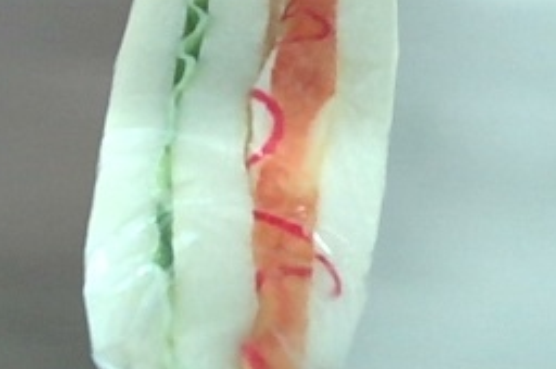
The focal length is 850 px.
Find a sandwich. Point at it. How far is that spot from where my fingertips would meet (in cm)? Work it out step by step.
Where the fingertips would meet: pixel (230, 356), depth ~ 16.3 cm
Sandwich: pixel (244, 231), depth ~ 12.4 cm
Forward = object depth - fingertip depth = 12.4 - 16.3 = -3.9 cm
Right of the fingertips ~ 0.5 cm
Down from the fingertips ~ -3.1 cm
Straight-line distance = sqrt(forward**2 + right**2 + down**2) = sqrt((-3.9)**2 + 0.5**2 + (-3.1)**2) = 5.0 cm
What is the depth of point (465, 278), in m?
0.301
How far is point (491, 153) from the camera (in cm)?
28.8
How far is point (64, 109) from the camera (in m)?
0.285
